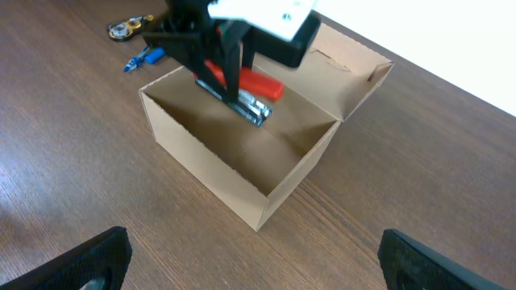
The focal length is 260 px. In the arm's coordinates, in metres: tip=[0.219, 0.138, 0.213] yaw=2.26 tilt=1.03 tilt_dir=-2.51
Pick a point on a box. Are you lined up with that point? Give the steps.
Box: pixel (250, 161)
Spot straight below the gripper: below the picture
Gap right in the picture ≈ 0.014 m
Gap up in the picture ≈ 0.167 m
Picture right, in the arm's axes = (cos(yaw), sin(yaw)) = (cos(2.26), sin(2.26)) = (-0.636, 0.772)
Picture up, in the arm's axes = (-sin(yaw), cos(yaw)) = (-0.772, -0.636)
Move = gap right × picture right + gap up × picture up = 0.014 × (-0.636, 0.772) + 0.167 × (-0.772, -0.636) = (-0.138, -0.095) m
Target = tip + move = (0.219, 0.138) + (-0.138, -0.095) = (0.081, 0.043) m
Length of the move = √((-0.138)² + (-0.095)²) = 0.168 m
Lined up (within 0.02 m)? 0.168 ≥ 0.02, so no
